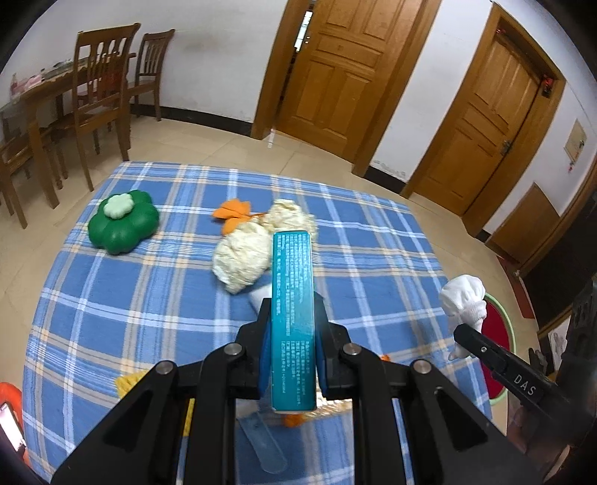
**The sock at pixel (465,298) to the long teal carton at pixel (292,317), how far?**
6.8 inches

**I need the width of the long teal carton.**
0.8 inches

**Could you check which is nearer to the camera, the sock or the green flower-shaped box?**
the sock

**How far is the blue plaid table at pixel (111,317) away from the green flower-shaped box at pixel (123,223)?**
4.0 inches

